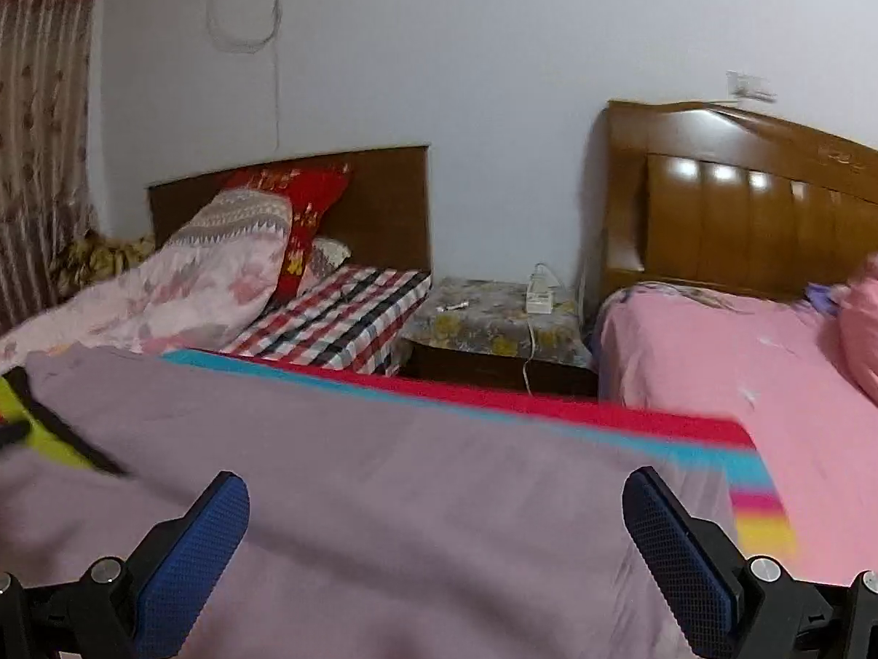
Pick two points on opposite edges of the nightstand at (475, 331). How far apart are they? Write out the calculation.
Real size ≈ 49.5 cm
Opposite edges: (406, 323), (584, 345)
Apparent size = √((584 − 406)² + (345 − 323)²) = 179 px
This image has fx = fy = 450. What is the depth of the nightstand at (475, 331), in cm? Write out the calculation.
Depth = focal length × real size ÷ apparent size = 450 × 49.5 ÷ 179 = 124.4 cm
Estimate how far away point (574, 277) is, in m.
1.509
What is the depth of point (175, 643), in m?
0.063
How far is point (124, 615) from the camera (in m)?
0.055
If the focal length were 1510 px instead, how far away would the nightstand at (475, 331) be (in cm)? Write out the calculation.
Depth = focal length × real size ÷ apparent size = 1510 × 49.5 ÷ 179 = 417.6 cm
